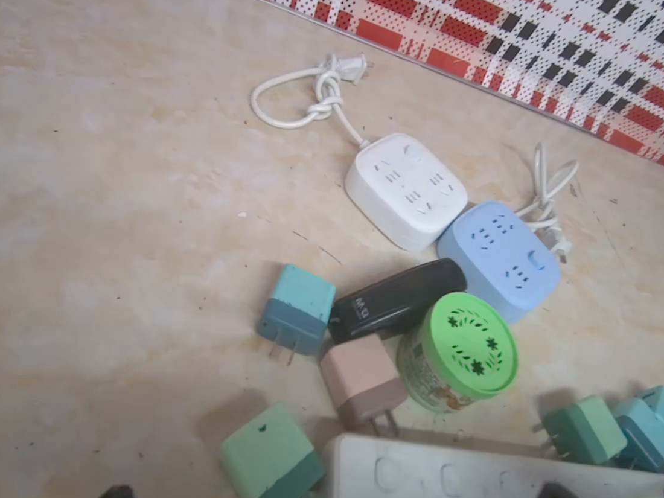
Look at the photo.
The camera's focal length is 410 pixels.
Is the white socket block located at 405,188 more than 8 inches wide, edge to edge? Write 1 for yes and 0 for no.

0

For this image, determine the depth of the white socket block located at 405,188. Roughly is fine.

Depth: 36 centimeters.

